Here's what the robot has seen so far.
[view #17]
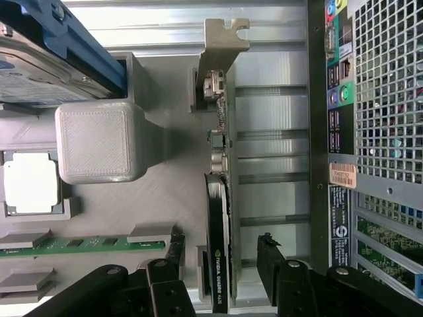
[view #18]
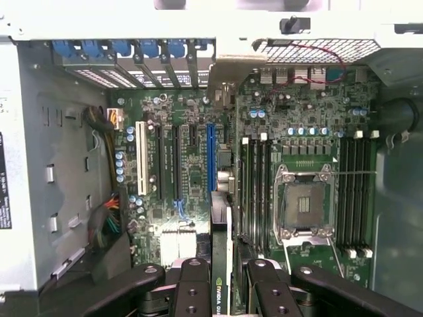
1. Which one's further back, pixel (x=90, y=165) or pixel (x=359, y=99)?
Pixel (x=359, y=99)
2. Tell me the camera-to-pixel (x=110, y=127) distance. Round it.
Roughly 0.27 meters
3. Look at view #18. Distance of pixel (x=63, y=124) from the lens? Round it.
Roughly 0.21 meters
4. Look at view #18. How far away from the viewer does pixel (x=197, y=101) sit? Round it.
Roughly 0.31 meters
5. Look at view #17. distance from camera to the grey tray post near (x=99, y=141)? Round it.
Roughly 0.09 meters
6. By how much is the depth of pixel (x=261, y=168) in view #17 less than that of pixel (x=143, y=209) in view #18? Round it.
0.08 meters
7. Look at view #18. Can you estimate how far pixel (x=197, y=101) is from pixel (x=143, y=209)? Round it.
Roughly 0.15 meters
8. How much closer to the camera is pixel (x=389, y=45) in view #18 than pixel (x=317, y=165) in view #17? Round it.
0.04 meters
